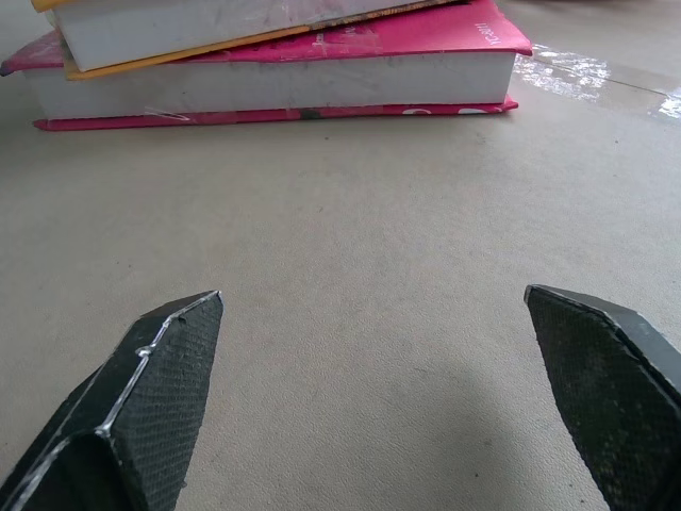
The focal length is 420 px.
Prompt: What's the camera depth reading for the spot at (319, 477)?
Response: 96 mm

Prompt: Camera-wise, the spot at (465, 236) or the spot at (177, 61), which is closer?
Response: the spot at (465, 236)

Prompt: what's the real distance the spot at (279, 35) to the spot at (61, 368)
Response: 183 mm

